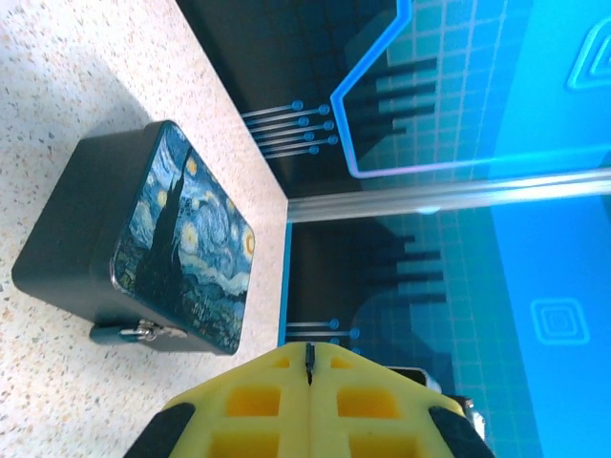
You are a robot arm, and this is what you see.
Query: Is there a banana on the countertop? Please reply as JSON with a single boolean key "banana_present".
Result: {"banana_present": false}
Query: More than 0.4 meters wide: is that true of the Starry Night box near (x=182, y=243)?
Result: No.
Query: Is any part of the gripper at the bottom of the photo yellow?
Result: Yes, the gripper has yellow parts.
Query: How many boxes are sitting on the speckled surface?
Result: There is one box on the speckled surface.
